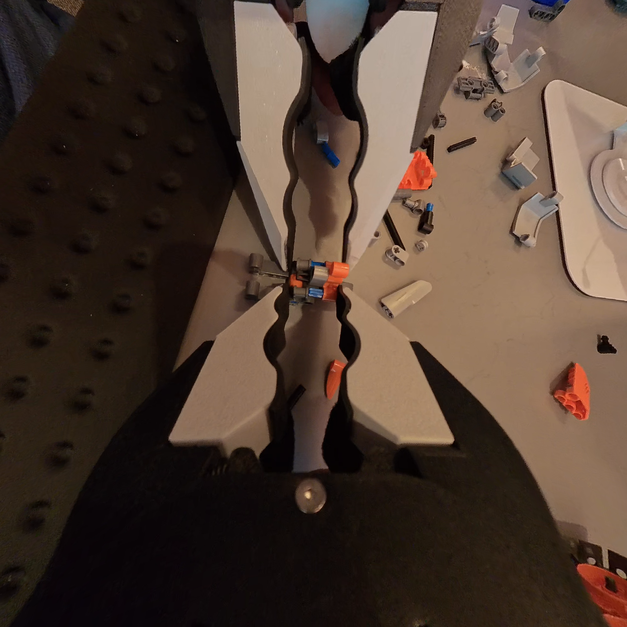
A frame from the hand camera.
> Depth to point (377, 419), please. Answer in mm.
68 millimetres
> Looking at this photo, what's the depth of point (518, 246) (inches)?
8.8 inches
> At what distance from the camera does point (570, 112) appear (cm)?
26.6 centimetres
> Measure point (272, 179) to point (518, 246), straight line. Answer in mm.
218 millimetres
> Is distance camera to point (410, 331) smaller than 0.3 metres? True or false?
true
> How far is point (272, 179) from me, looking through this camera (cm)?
11.9 centimetres
